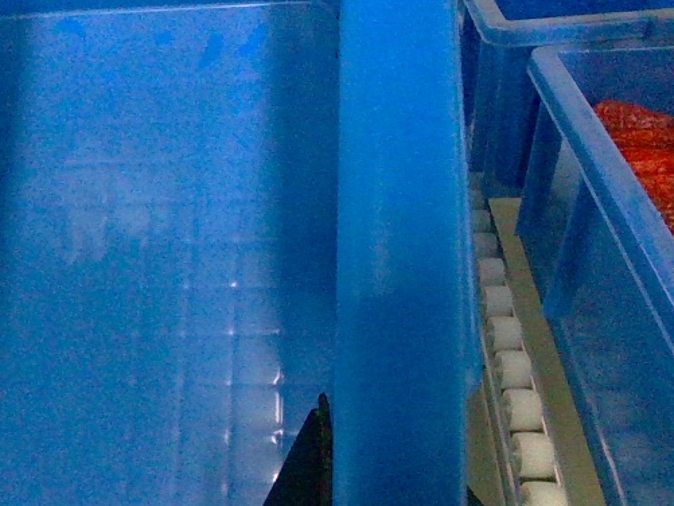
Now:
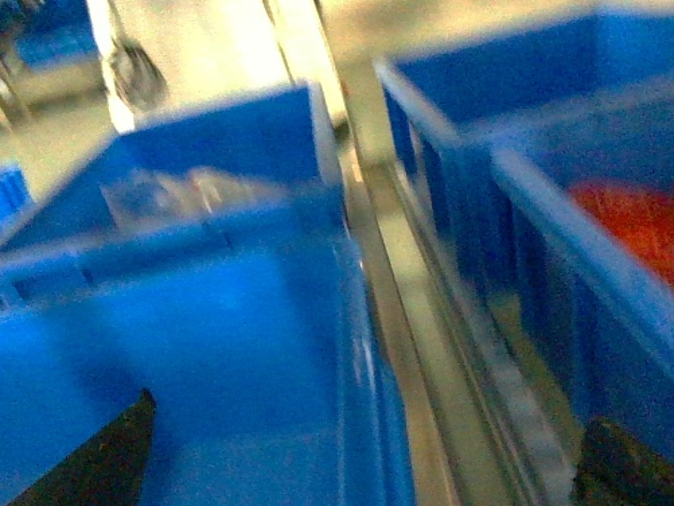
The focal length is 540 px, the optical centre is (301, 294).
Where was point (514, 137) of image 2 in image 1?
[555, 32]
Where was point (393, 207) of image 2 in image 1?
hidden
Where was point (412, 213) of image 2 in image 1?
hidden
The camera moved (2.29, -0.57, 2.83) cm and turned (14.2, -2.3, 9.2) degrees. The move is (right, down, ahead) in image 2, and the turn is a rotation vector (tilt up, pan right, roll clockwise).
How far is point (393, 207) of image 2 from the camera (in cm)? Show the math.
Match in image 1: hidden, so can't triangulate
Depth ≈ 77.1 cm
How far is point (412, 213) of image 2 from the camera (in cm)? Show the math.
Match in image 1: hidden, so can't triangulate
Depth ≈ 75.2 cm
